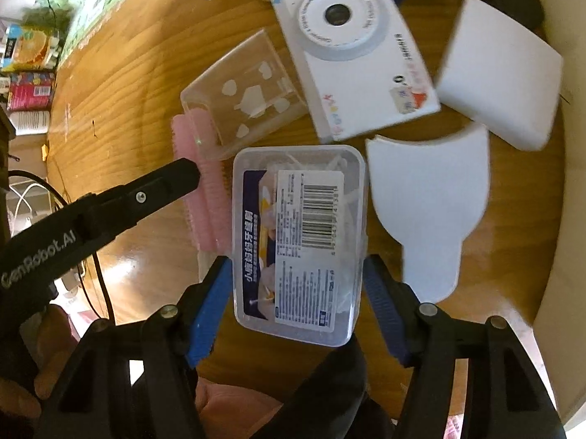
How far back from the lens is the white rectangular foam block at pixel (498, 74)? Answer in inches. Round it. about 3 inches
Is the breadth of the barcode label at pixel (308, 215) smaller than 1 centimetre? no
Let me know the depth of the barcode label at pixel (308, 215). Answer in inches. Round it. about 4 inches
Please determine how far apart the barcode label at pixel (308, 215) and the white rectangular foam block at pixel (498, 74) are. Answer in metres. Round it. about 0.10 metres
